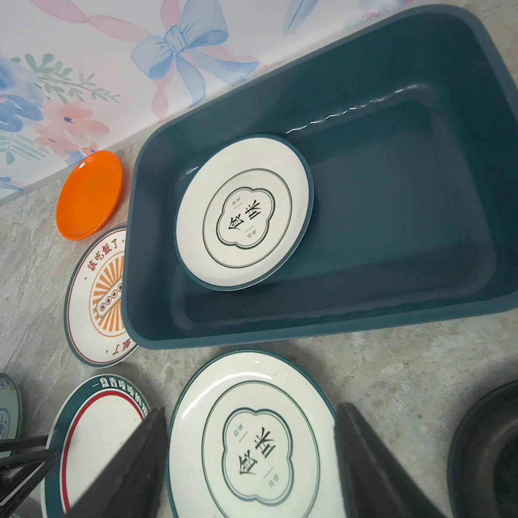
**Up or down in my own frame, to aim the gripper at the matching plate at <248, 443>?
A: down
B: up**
A

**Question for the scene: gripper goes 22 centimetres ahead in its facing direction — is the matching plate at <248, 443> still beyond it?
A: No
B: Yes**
A

